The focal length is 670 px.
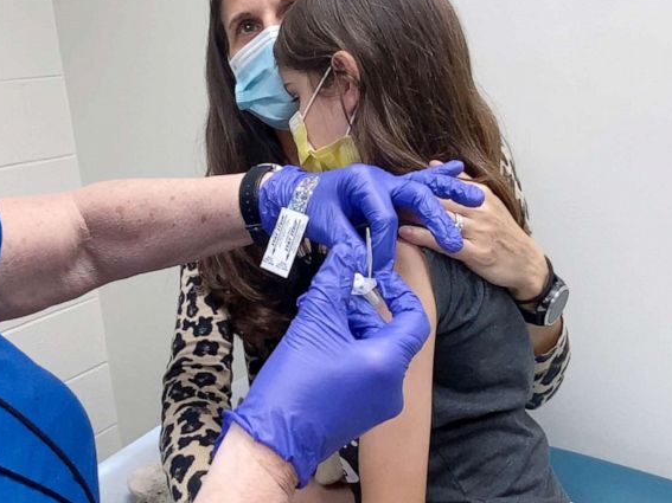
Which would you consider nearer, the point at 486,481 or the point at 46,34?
the point at 486,481

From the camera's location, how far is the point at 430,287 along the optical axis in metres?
1.03

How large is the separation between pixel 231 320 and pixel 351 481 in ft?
1.41

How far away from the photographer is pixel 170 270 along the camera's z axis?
226 cm

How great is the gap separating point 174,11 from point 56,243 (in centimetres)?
125

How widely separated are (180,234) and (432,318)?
40 centimetres

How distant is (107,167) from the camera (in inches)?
91.6

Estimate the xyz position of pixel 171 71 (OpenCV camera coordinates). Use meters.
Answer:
(-0.52, -0.57, 2.07)

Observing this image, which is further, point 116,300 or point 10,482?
point 116,300

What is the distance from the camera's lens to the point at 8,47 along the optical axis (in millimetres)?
2102

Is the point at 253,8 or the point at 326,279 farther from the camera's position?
the point at 253,8

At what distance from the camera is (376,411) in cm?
76

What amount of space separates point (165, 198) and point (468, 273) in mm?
489

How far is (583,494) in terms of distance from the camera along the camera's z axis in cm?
153

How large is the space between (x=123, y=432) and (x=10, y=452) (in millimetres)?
2114

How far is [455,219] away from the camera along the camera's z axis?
105cm

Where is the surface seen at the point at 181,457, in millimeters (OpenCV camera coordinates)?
(-295, 393, 1260)

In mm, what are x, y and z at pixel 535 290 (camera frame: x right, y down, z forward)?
(328, 65, 1180)

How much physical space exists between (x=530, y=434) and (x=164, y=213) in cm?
71

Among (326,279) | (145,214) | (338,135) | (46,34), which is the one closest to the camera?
(326,279)

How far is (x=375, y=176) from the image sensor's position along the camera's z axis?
0.97m

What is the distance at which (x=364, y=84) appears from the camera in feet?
3.69

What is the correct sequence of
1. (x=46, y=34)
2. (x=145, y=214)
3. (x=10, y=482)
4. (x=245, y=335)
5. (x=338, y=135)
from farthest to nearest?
(x=46, y=34) → (x=245, y=335) → (x=338, y=135) → (x=145, y=214) → (x=10, y=482)
